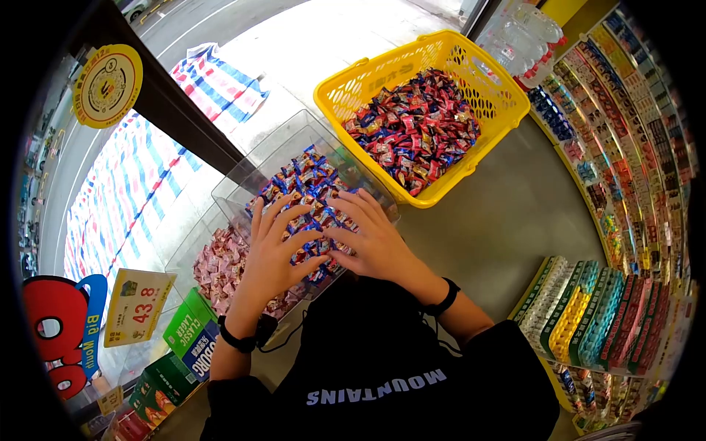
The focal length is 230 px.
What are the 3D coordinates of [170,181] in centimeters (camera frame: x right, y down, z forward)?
(-178.1, -44.0, 150.7)

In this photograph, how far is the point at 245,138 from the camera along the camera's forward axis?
62.78 inches

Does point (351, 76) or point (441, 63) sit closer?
point (351, 76)

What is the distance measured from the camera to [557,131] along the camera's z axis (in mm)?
1871

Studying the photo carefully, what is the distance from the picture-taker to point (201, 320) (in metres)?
0.53

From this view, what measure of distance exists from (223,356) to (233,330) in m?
0.06

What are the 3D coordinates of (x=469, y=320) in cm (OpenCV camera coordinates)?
(20.3, 17.2, 36.3)

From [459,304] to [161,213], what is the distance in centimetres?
239.2

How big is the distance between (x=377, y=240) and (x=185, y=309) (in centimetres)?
69.0

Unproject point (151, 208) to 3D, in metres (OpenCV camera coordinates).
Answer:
(-2.091, -0.200, 1.497)

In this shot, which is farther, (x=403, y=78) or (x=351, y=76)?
(x=403, y=78)

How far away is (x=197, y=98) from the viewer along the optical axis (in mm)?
1639

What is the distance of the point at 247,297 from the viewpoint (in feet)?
0.93

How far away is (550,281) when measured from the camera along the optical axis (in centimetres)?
147.2

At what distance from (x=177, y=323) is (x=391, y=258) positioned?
0.76m

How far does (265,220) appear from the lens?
30.3 cm

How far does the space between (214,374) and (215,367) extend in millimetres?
22

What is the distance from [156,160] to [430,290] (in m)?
2.73

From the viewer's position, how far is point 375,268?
1.062ft

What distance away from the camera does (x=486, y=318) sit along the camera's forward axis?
1.191 feet
